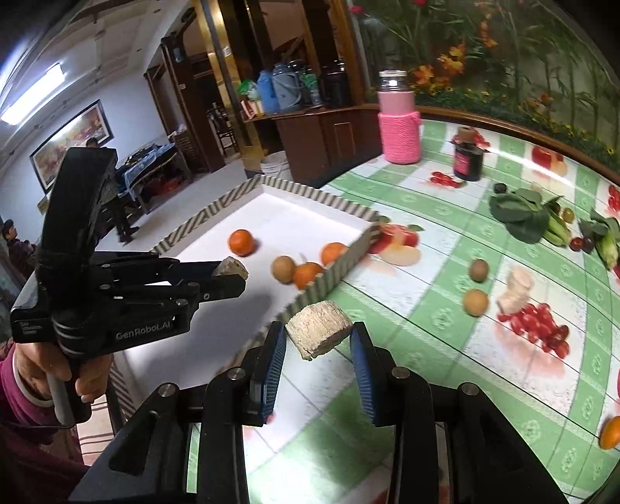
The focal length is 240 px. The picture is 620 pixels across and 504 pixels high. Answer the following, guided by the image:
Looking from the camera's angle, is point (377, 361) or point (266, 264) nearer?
point (377, 361)

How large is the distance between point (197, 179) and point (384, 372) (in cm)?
388.9

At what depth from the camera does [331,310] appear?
0.360 feet

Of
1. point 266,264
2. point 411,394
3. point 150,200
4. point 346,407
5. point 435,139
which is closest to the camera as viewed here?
point 411,394

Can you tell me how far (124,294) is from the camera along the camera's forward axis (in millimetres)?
106

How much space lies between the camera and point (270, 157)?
1867 mm

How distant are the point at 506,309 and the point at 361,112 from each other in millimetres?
1374

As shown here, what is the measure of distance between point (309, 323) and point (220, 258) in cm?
22.2

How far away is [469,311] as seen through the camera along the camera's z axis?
17.6 centimetres

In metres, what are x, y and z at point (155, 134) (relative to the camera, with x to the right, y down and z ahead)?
(-3.074, -2.525, 3.258)

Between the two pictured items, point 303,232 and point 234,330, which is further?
point 303,232

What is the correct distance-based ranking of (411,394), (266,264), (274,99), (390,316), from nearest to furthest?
1. (411,394)
2. (390,316)
3. (266,264)
4. (274,99)

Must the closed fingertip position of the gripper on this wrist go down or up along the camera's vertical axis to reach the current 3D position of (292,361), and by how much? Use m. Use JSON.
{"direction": "down", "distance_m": 0.042}

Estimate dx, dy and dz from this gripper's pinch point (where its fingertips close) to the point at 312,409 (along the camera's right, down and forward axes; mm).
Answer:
(-4, 69, 26)

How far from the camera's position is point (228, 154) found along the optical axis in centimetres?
375.1

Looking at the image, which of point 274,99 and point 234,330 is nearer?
point 234,330

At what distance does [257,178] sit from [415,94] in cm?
111.6

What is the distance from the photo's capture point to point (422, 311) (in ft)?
0.64

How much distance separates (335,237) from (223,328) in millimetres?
161

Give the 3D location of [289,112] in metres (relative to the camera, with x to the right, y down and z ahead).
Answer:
(-0.177, -1.016, 1.323)

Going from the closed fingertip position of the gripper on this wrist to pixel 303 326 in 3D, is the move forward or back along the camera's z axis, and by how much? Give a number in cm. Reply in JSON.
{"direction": "back", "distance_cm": 2.2}

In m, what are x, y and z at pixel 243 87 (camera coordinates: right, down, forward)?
(-0.566, -1.381, 1.393)

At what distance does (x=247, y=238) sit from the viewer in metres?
0.27

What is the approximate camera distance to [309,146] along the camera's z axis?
1.42 meters

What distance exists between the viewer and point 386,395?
6.6 cm

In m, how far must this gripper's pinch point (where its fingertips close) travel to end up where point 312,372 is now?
0.07

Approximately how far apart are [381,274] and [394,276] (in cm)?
1.4
